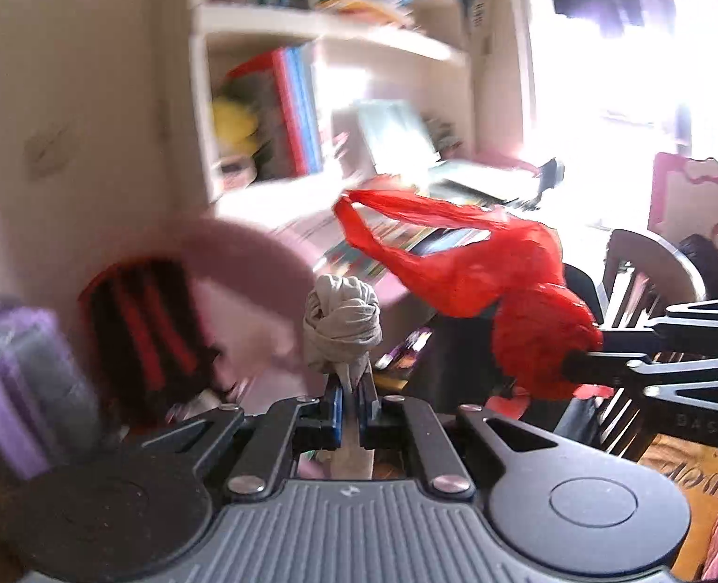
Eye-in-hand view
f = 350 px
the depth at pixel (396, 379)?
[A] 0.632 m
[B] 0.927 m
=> [B] 0.927 m
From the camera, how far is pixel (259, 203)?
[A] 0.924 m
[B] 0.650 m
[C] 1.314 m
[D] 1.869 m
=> [B] 0.650 m
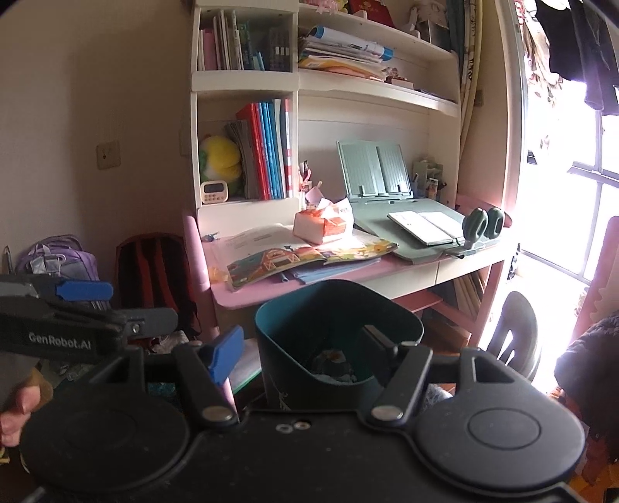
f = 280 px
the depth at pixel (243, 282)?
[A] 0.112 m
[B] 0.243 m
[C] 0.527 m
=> [C] 0.527 m
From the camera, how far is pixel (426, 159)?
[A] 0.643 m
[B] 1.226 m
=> [B] 1.226 m
